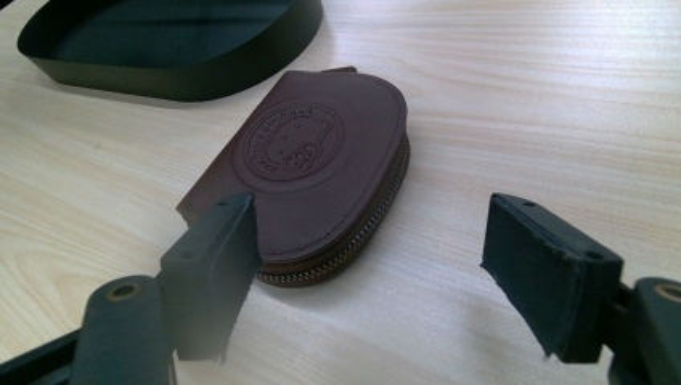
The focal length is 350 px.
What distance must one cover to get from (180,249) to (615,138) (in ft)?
0.588

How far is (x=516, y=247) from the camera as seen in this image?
0.083 metres

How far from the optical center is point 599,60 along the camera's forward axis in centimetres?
17.8

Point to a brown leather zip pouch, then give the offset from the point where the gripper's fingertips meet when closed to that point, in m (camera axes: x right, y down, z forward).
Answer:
(313, 161), offset (-0.020, -0.020, 0.040)

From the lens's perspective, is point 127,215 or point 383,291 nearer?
point 383,291

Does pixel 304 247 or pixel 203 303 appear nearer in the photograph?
pixel 203 303

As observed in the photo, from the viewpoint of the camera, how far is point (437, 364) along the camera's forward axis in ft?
0.407

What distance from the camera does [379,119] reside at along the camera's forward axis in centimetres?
15.7

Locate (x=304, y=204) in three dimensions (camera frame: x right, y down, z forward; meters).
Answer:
(-0.014, 0.005, 0.140)

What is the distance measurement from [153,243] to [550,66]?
230 mm

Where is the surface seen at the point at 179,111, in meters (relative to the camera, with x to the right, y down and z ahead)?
(-0.112, -0.056, 0.242)

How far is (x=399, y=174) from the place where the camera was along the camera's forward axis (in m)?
0.158

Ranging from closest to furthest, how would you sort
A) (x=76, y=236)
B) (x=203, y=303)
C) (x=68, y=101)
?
(x=203, y=303)
(x=76, y=236)
(x=68, y=101)

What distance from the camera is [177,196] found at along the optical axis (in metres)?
0.198

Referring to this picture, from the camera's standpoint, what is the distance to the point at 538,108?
17.2 centimetres

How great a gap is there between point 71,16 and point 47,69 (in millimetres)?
109

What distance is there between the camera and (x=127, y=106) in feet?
0.855

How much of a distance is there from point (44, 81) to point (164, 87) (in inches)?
6.80
